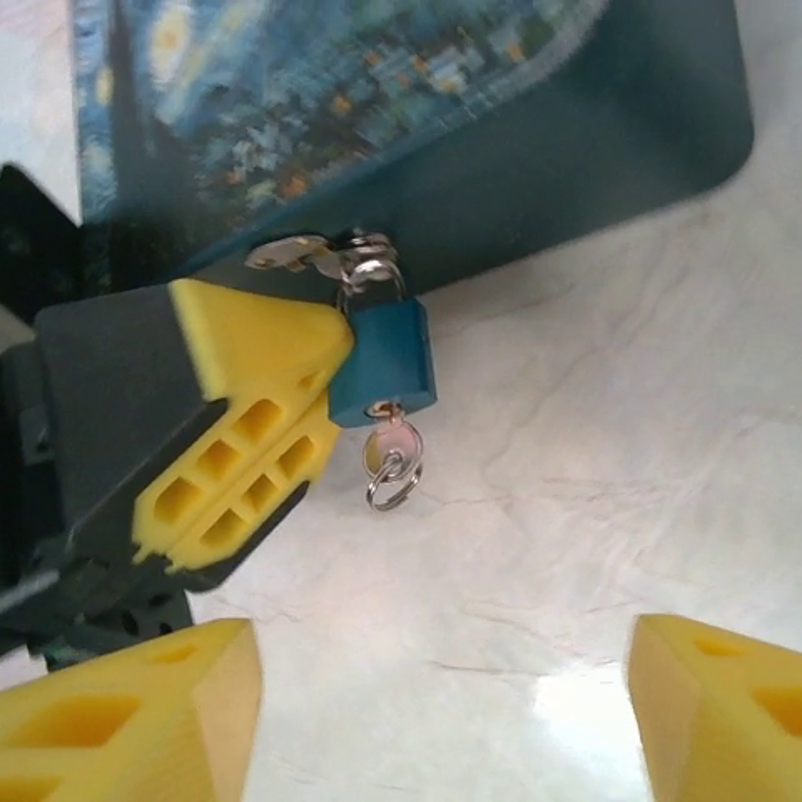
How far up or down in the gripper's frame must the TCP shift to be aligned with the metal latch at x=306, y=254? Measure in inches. up 1.5
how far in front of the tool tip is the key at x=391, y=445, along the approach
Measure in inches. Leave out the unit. 2.2
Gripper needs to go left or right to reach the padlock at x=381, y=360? left
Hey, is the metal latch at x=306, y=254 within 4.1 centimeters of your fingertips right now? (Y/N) N
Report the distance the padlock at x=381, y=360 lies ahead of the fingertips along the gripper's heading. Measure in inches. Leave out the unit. 2.6
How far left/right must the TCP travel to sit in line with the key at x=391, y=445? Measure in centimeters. left 1.0
